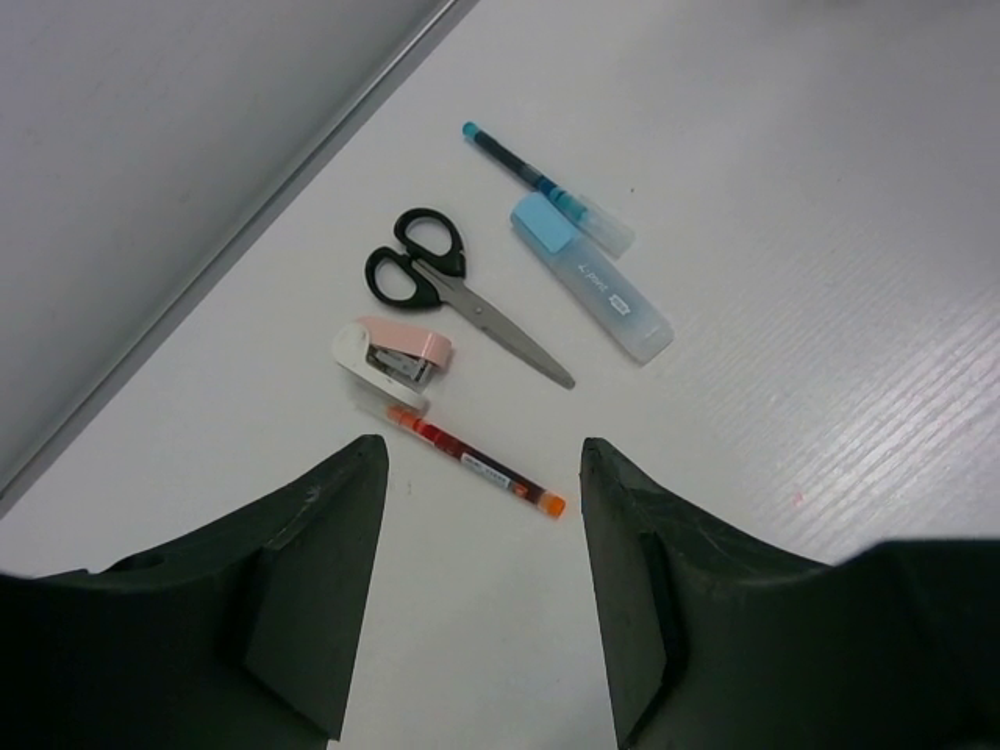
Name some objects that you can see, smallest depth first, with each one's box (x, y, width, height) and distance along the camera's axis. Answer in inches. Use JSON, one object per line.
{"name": "orange pen", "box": [384, 405, 182, 114], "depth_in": 11.4}
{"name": "blue pen", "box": [462, 122, 172, 136], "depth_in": 12.9}
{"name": "pink and white stapler", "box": [333, 317, 119, 97], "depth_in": 13.1}
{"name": "black-handled scissors", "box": [364, 208, 211, 181], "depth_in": 14.0}

